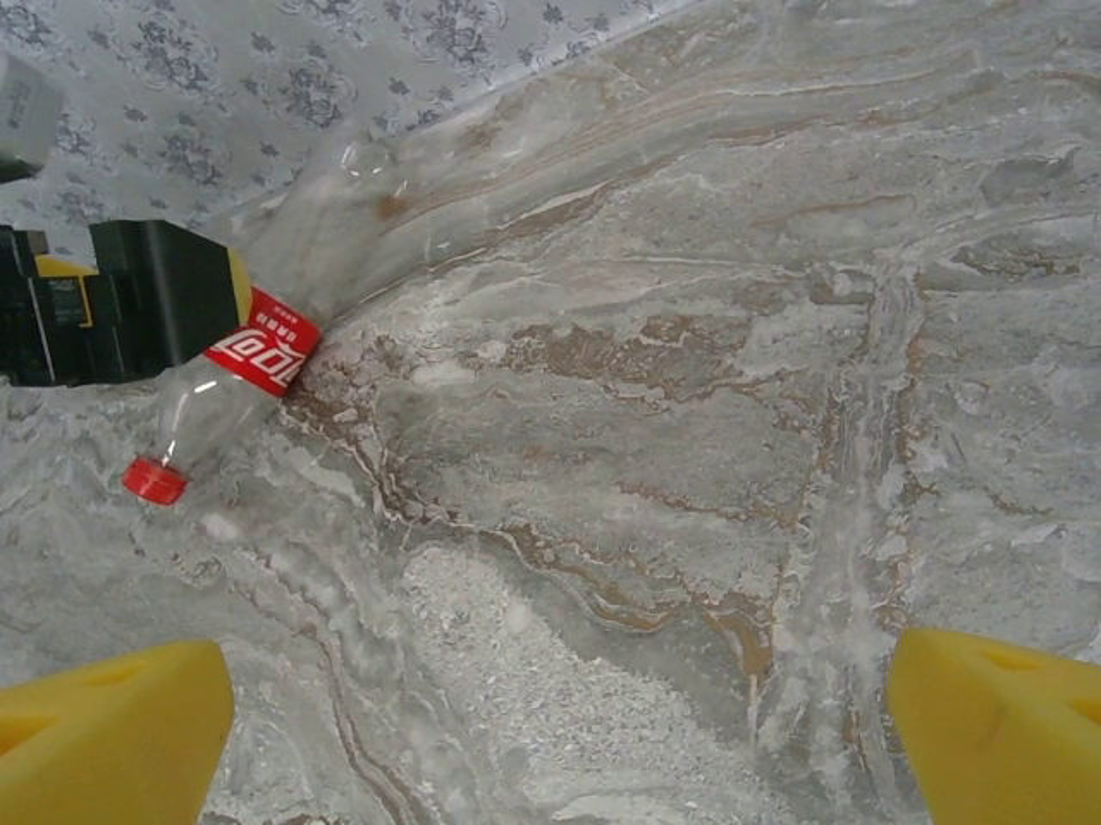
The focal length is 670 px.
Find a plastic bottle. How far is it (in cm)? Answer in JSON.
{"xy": [307, 258], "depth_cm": 43.5}
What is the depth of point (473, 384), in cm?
34.2
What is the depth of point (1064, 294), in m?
0.24
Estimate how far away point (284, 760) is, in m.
0.30
